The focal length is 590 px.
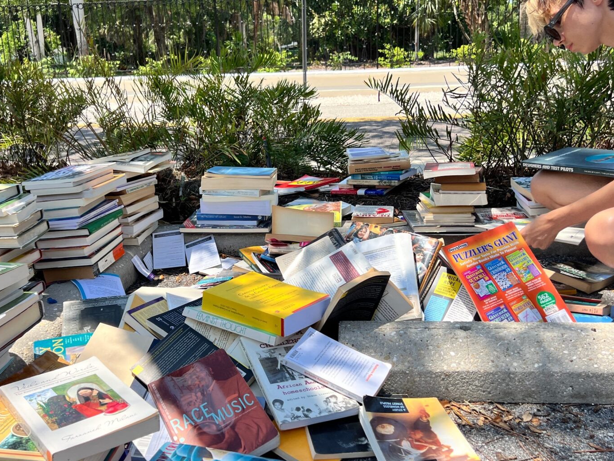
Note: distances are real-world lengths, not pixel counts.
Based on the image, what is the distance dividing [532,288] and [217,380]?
1391 millimetres

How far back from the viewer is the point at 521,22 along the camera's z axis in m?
3.73

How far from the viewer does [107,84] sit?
4437mm

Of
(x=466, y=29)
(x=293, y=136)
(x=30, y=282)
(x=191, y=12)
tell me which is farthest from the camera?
(x=466, y=29)

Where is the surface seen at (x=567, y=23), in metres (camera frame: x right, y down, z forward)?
(1.02, -0.82, 2.33)

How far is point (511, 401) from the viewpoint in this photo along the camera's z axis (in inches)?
81.2

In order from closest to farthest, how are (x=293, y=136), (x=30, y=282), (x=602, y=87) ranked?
(x=30, y=282)
(x=602, y=87)
(x=293, y=136)

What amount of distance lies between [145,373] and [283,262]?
3.19 feet

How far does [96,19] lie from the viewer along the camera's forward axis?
436 inches

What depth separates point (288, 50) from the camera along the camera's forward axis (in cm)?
1452

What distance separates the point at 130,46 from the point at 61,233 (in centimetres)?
734

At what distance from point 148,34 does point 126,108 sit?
8061 millimetres

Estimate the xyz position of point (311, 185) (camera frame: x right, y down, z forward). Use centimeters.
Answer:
(3, -31, 403)

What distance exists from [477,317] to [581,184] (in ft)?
3.02

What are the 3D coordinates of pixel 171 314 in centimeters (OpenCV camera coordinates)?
(-55, 34, 234)

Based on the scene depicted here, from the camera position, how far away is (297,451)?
1.73 metres

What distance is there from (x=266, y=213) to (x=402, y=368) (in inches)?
67.9

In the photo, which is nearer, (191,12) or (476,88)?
(476,88)

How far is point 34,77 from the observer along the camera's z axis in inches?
169

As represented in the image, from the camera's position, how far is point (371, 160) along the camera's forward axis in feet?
13.1

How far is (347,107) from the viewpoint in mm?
10492

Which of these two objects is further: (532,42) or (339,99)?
(339,99)

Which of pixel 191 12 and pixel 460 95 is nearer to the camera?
pixel 460 95
